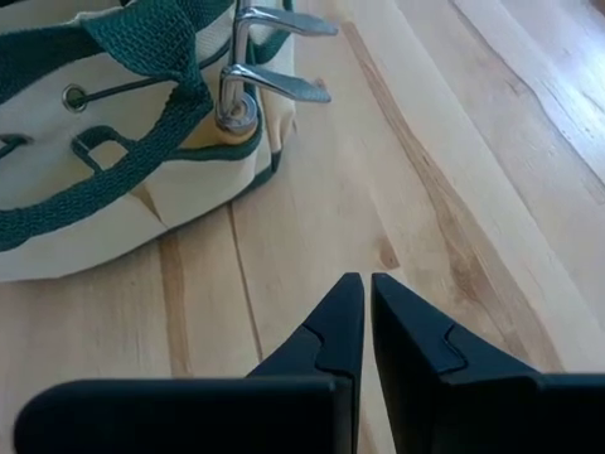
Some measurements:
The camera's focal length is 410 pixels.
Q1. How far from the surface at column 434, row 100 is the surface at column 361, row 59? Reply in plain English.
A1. Around 69 mm.

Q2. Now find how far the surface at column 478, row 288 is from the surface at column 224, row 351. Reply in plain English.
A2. Straight line: 140 mm.

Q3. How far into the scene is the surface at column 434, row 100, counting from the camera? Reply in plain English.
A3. Approximately 292 mm.

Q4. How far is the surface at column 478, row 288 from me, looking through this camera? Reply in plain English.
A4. Approximately 219 mm.

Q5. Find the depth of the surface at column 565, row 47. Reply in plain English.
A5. Maybe 309 mm.

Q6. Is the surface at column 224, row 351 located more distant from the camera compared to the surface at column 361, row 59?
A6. No

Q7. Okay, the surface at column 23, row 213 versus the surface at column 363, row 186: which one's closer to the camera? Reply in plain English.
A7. Going with the surface at column 23, row 213.

